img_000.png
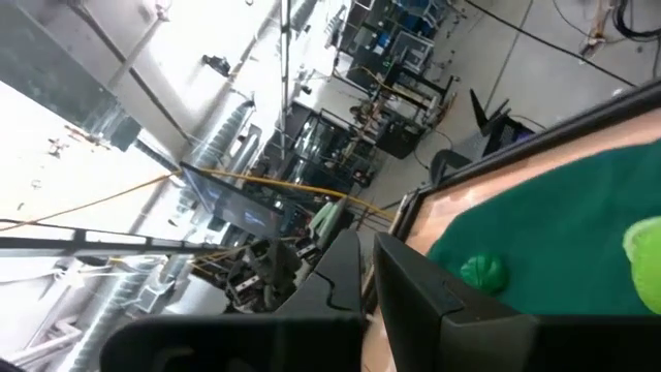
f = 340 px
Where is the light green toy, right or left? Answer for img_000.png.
right
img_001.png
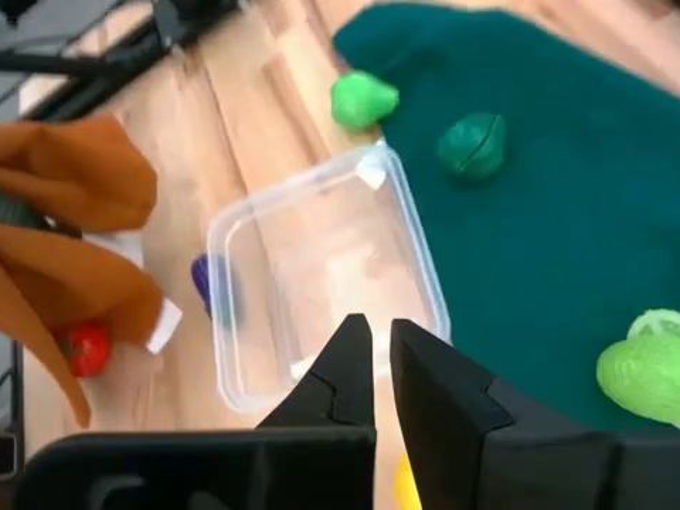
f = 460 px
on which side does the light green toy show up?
right
